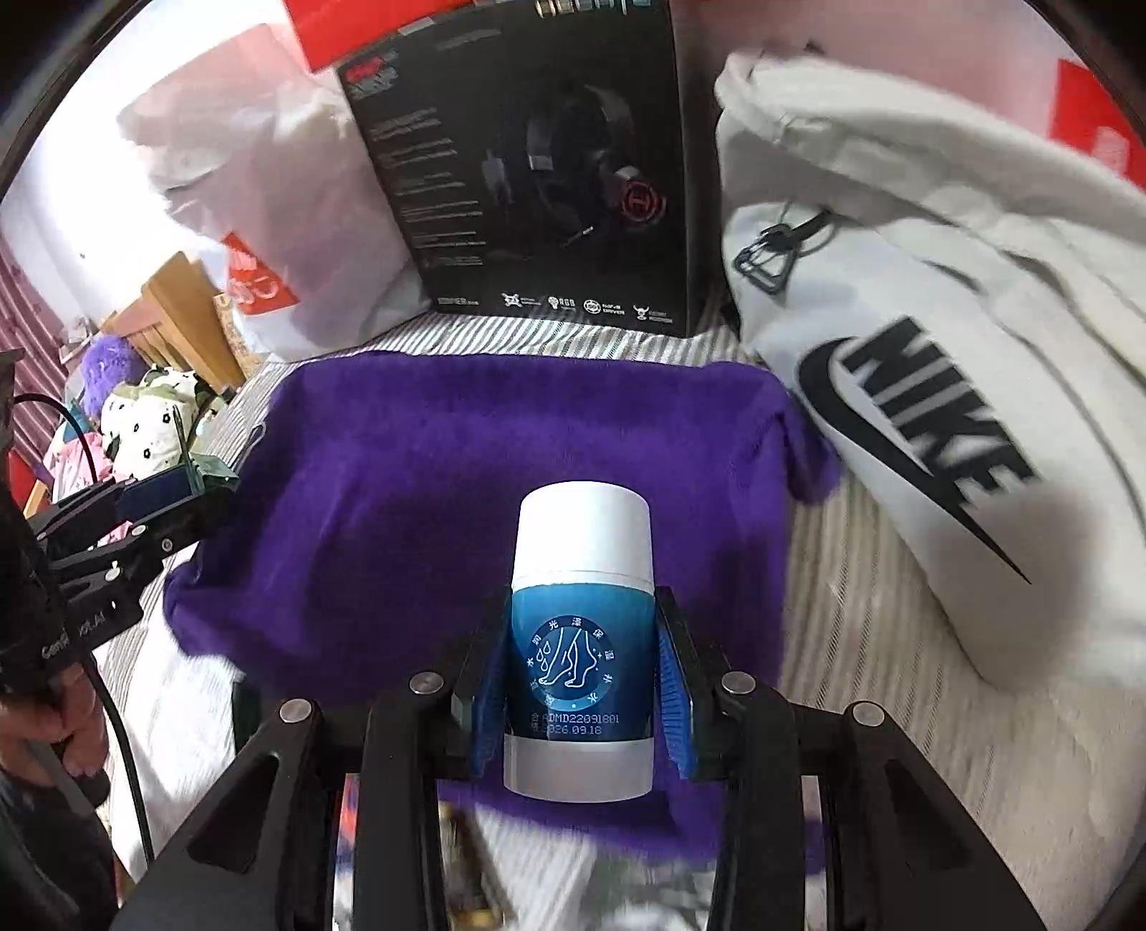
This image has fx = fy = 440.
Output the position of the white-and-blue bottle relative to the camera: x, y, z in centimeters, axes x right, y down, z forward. 0.0, 3.3, 8.7
